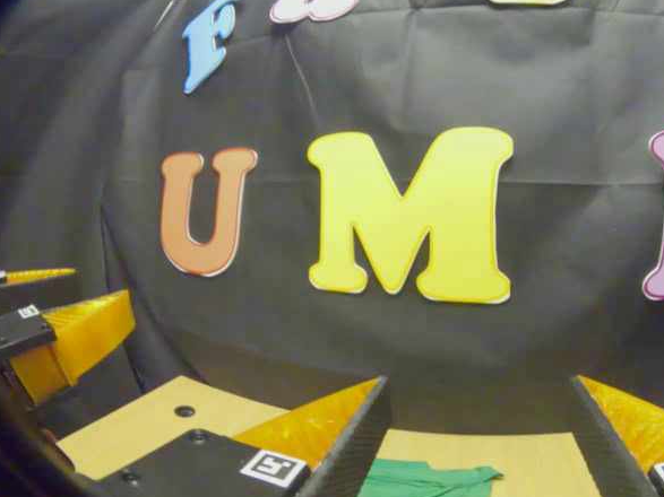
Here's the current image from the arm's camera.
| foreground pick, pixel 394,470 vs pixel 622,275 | pixel 622,275 |
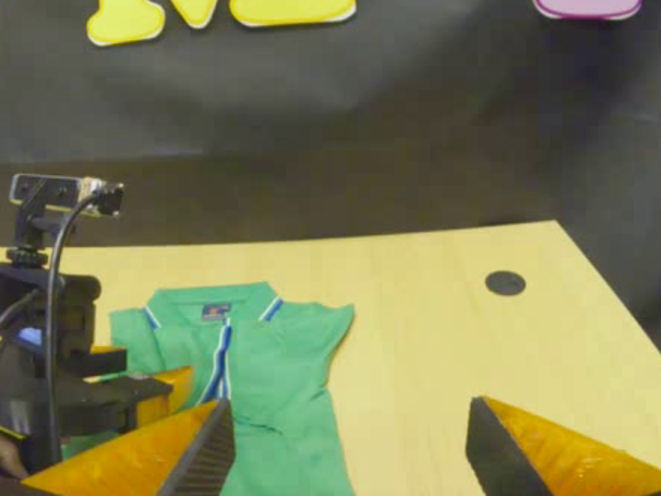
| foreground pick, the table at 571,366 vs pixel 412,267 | table at 571,366 |
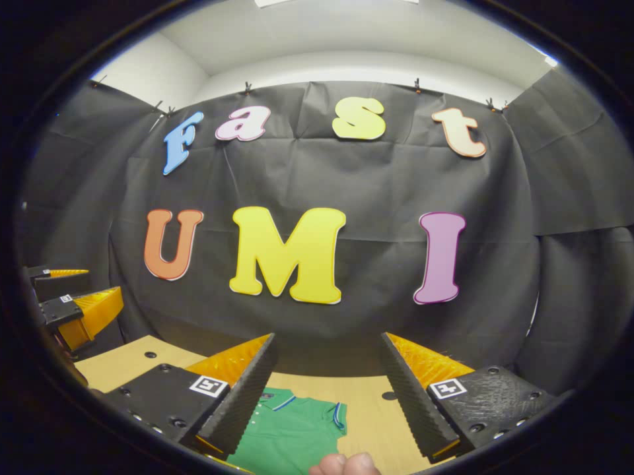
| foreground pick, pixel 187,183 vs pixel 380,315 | pixel 380,315 |
